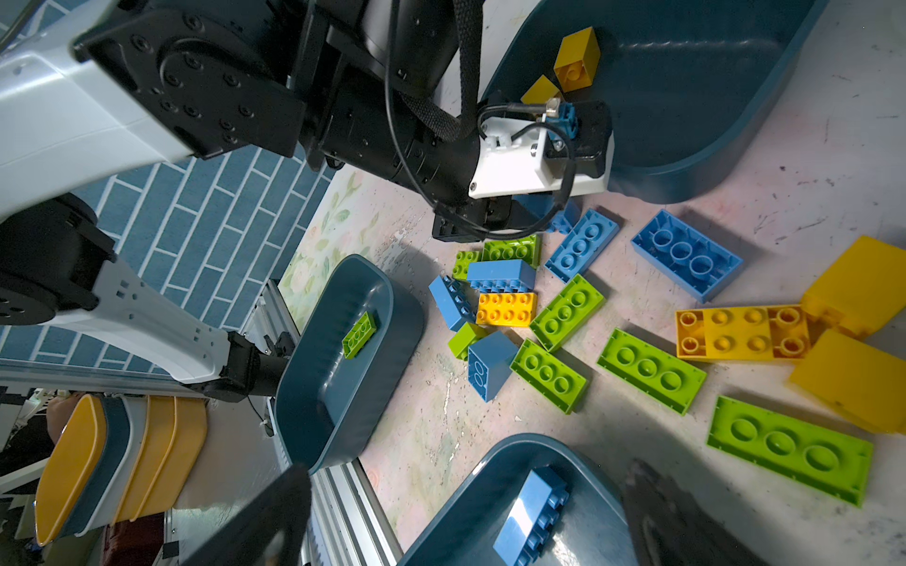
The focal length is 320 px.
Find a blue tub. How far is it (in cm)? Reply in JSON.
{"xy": [335, 392], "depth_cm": 47.9}
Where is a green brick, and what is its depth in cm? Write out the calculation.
Position in the image: (819, 456)
Opposite edges: (782, 475), (799, 420)
Size in pixels = √((799 - 782)² + (475 - 420)²) = 58 px
Physical size ≈ 3.1 cm
Distance = focal length · physical size / size in pixels = 320 · 3.1 / 58 = 17.1 cm
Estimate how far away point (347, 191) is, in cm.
64.7
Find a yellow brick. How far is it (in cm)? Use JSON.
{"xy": [505, 309], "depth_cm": 32.4}
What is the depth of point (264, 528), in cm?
7.5
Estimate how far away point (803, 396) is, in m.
0.189
